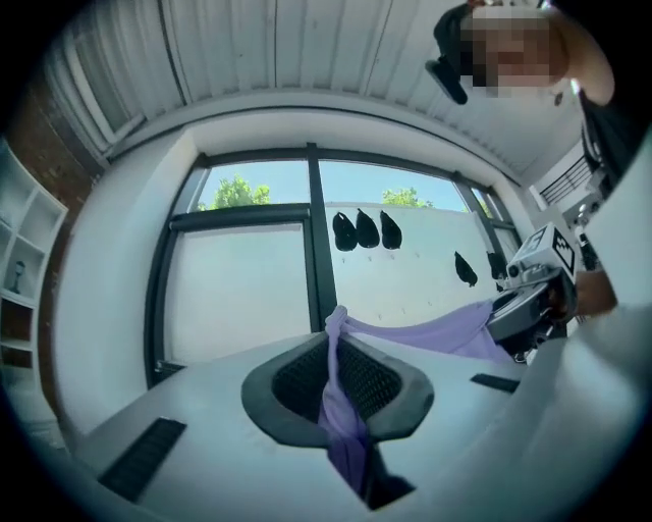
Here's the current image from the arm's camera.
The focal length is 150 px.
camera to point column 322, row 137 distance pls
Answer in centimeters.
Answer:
104
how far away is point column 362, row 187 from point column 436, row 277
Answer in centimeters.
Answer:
83
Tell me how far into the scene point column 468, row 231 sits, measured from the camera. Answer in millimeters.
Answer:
1123
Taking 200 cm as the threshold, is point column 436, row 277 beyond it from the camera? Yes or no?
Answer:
no
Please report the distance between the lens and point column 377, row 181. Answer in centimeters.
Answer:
114
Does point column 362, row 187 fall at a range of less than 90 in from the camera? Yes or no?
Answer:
yes
